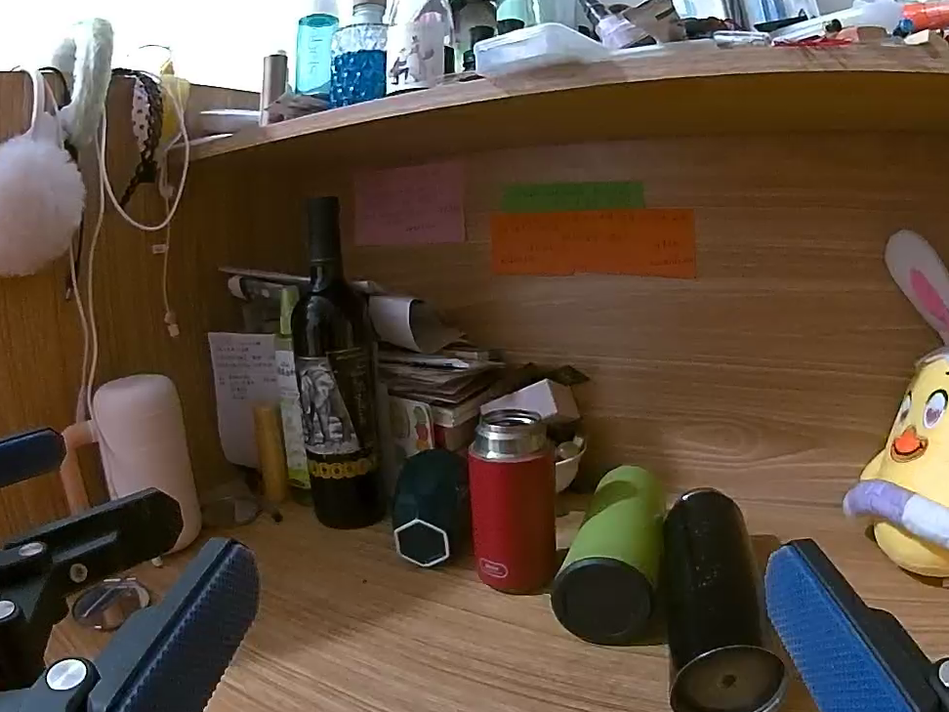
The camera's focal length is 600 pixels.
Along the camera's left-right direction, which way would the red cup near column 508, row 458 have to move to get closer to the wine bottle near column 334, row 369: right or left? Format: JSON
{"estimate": "left"}
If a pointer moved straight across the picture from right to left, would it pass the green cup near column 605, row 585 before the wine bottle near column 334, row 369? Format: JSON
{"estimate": "yes"}
